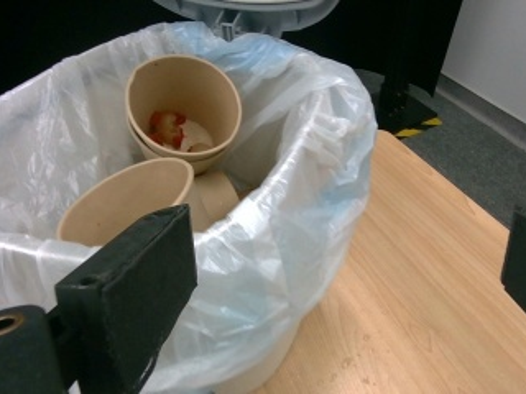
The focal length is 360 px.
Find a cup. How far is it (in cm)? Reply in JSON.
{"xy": [150, 186], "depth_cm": 22.0}
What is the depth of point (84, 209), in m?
0.20
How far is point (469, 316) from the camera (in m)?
0.37
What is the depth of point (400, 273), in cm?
40.6
